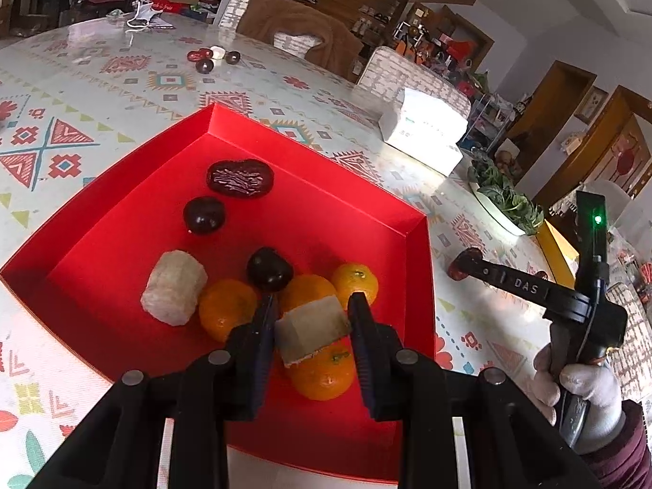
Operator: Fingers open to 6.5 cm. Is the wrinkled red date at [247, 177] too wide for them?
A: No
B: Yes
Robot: A
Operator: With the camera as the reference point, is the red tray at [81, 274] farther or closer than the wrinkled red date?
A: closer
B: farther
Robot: A
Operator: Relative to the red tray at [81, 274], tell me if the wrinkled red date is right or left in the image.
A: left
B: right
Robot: B
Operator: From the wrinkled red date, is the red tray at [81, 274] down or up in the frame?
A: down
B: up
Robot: A
